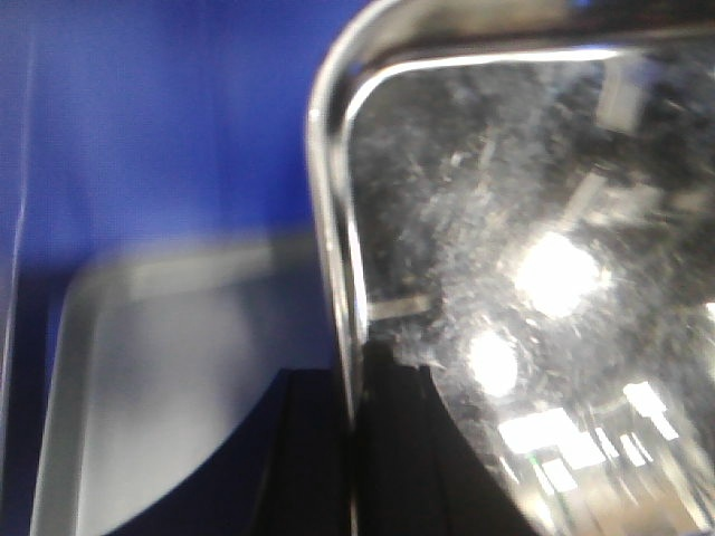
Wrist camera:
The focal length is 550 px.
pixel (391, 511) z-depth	2.6 inches.
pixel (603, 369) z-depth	6.5 inches.
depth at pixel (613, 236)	6.5 inches.
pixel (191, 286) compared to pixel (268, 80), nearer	Pixel (268, 80).
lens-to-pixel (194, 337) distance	11.5 inches.
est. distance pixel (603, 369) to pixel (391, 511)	4.8 inches.
